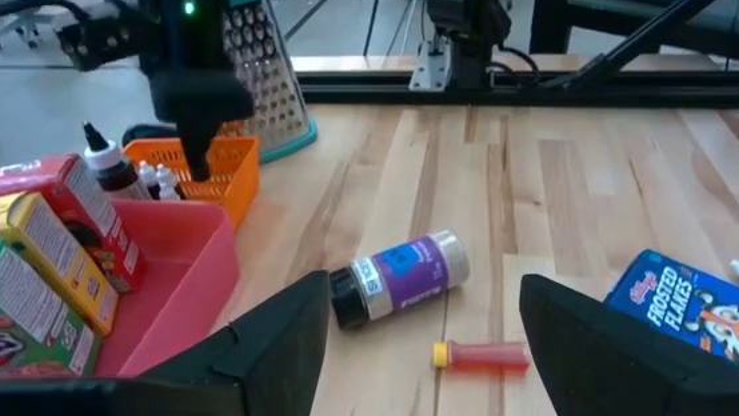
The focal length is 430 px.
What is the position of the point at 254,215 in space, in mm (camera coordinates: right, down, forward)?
(-121, 8, 460)

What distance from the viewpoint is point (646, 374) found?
0.198 ft

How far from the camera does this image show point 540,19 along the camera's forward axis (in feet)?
2.648

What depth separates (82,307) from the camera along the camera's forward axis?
328mm

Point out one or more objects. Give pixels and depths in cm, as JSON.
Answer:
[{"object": "tiny red tube", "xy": [482, 358], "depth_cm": 29.3}, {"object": "purple-labelled jar", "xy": [399, 276], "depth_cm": 32.0}]

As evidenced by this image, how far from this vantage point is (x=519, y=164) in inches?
18.90

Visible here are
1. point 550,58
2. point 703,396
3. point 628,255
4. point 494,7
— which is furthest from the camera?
point 550,58

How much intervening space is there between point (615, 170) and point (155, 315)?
47.3cm

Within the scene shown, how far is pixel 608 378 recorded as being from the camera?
69 mm

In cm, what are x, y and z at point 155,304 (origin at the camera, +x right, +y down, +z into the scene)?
(-18.5, 8.4, 37.8)

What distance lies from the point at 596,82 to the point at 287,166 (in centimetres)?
41.1

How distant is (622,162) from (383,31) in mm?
3031

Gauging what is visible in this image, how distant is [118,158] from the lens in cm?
40.6

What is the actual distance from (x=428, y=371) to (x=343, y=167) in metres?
0.275

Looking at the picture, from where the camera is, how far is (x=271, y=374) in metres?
0.069

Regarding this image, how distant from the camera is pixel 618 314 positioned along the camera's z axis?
8.0 centimetres

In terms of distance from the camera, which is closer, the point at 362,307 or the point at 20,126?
the point at 362,307

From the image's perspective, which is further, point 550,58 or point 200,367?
point 550,58
